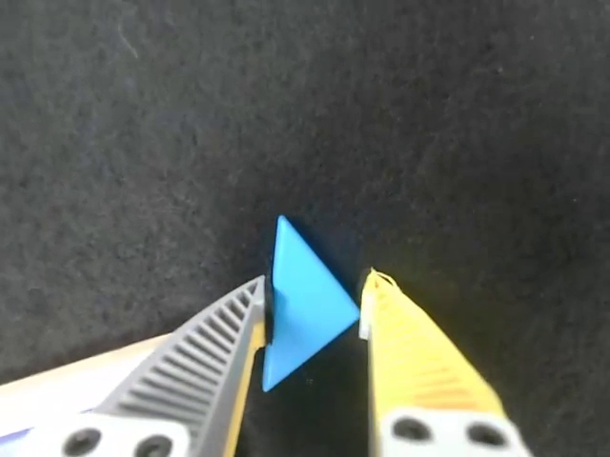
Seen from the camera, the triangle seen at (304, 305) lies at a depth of 11 centimeters.
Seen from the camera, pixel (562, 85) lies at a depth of 11 centimeters.
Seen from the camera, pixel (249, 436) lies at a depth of 12 centimeters.
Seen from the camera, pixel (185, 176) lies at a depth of 11 centimeters.
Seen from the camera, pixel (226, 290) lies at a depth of 12 centimeters.
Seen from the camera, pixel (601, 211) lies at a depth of 12 centimeters.
